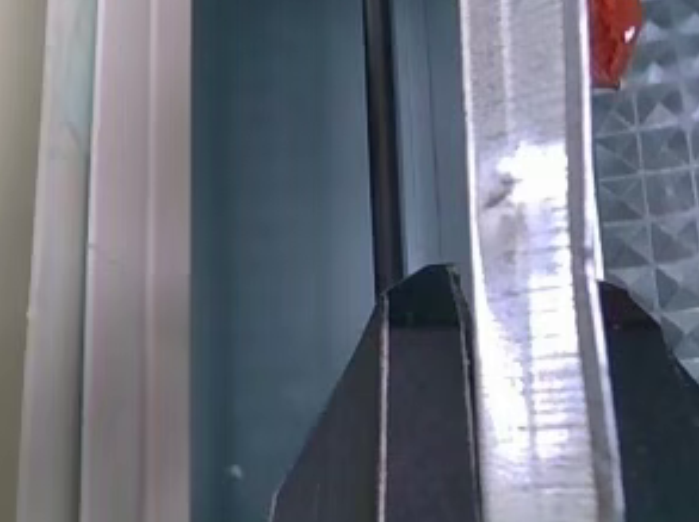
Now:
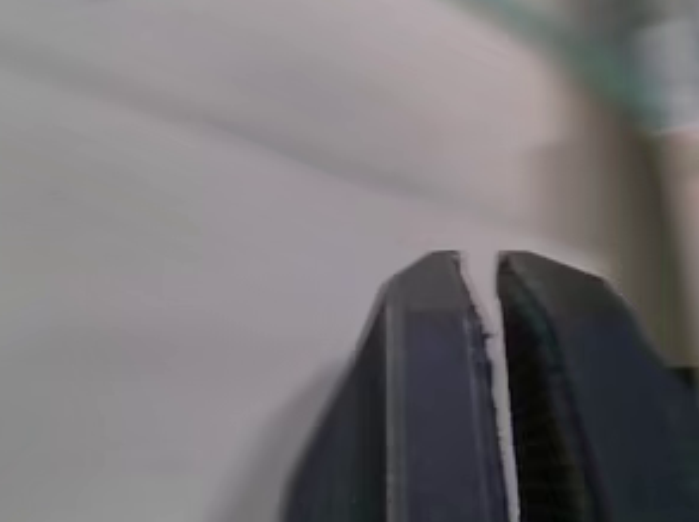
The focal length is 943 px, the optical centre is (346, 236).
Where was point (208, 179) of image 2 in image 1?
out of view
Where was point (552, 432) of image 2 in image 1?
on the gripper
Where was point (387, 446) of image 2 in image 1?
on the gripper
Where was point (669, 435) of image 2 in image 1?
on the gripper
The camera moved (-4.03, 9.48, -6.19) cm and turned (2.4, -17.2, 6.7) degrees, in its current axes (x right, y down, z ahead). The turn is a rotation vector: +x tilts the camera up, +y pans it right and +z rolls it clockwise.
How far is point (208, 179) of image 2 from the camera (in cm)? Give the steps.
Match in image 1: out of view, so can't triangulate
Depth ≈ 12.5 cm
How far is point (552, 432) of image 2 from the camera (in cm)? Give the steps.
Match in image 1: it moves with the camera, so can't triangulate
Depth ≈ 6.8 cm
